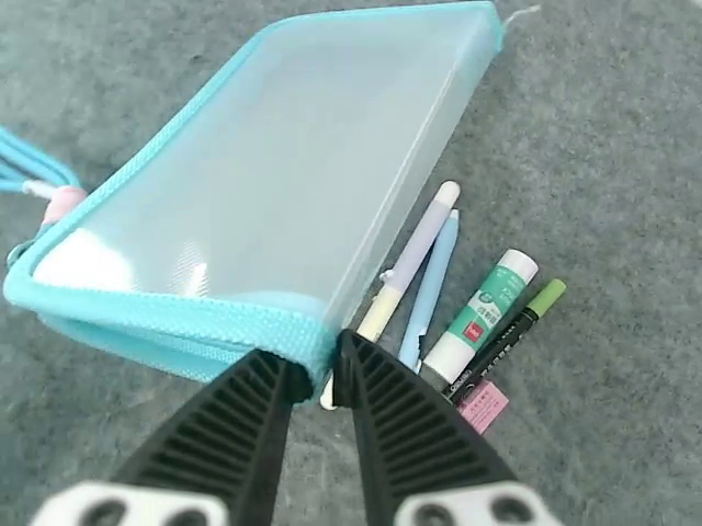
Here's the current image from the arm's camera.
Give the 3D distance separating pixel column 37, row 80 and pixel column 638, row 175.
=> ~34.4 cm
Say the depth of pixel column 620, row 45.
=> ~31.4 cm
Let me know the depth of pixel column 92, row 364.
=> ~24.7 cm
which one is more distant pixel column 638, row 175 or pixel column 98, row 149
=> pixel column 638, row 175
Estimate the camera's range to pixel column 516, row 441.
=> ~27.3 cm
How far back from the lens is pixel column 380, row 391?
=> ~10.4 cm
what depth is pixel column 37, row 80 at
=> ~25.8 cm
